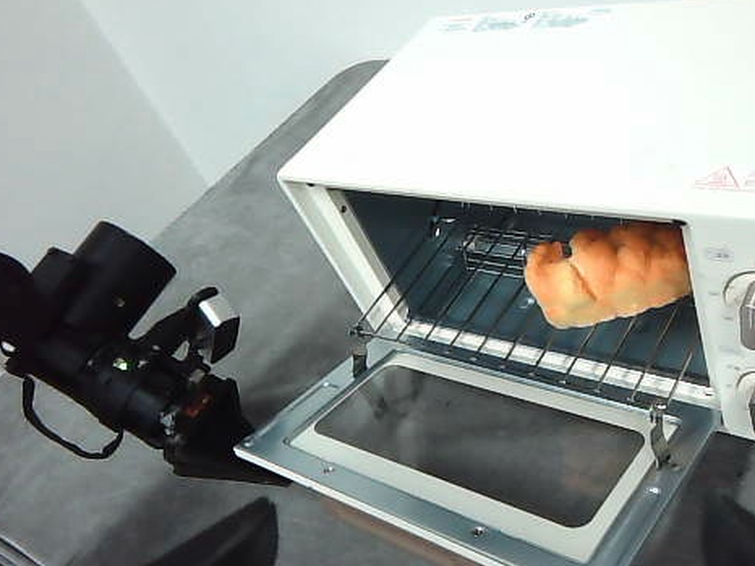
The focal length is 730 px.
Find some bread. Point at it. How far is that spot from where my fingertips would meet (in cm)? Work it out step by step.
Where the fingertips would meet: at (493, 518), depth ≈ 12.3 cm
Bread: at (624, 271), depth ≈ 43.5 cm
Ahead = object depth − fingertip depth = 43.5 − 12.3 = 31.2 cm
Right of the fingertips ≈ 8.0 cm
Down from the fingertips ≈ -7.2 cm
Total distance = √(ahead² + right² + down²) = √(31.2² + 8.0² + (-7.2)²) = 33.0 cm
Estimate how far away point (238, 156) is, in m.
1.476
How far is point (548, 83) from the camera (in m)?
0.469
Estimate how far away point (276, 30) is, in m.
1.147
